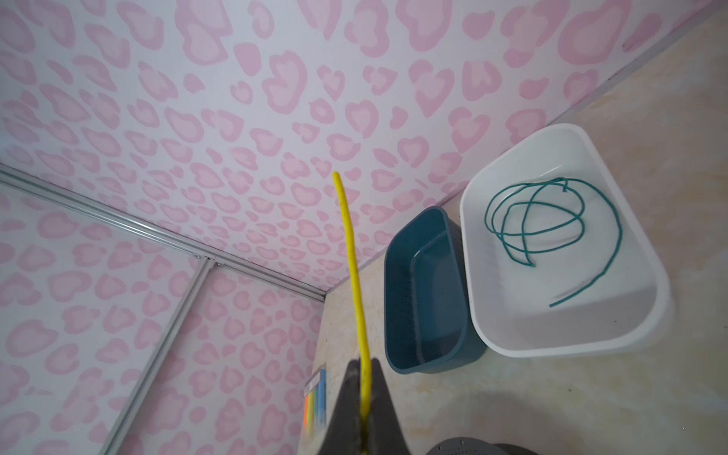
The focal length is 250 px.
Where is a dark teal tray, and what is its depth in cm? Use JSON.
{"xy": [433, 342], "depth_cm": 41.1}
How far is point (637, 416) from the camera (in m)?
0.210
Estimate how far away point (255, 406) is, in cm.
71.7
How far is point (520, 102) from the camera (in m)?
0.395
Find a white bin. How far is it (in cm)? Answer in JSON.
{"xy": [618, 316], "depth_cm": 24.0}
